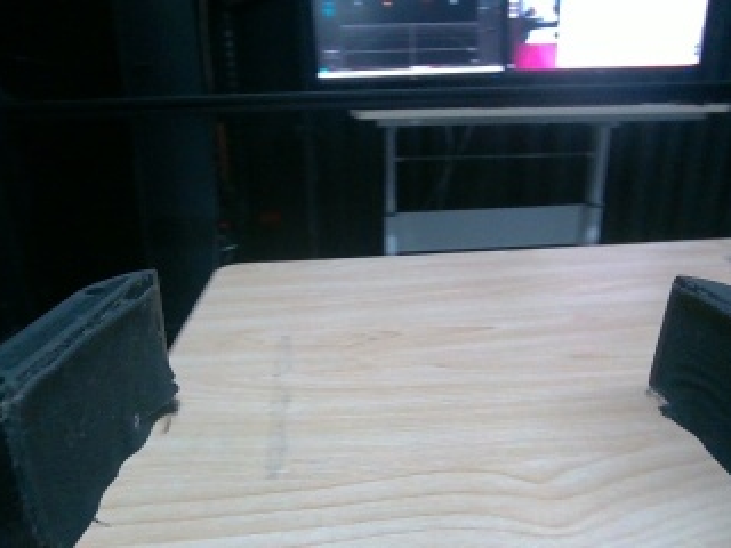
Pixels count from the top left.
How far away from the viewer does point [704, 252] sit?
[A] 0.25 m
[B] 0.55 m
Answer: B
Say the depth of point [336, 243].
[A] 0.37 m
[B] 1.62 m
[C] 0.18 m
[D] 0.78 m
Answer: B
Along the viewing direction, how far away is point [275, 192]?
[A] 1.52 m
[B] 2.81 m
[C] 0.83 m
[D] 0.45 m
Answer: A
Point [346, 407] — depth?
[A] 0.20 m
[B] 0.28 m
Answer: B
Which is farther out, point [485, 218] or point [247, 325]?
[A] point [247, 325]
[B] point [485, 218]
Answer: B
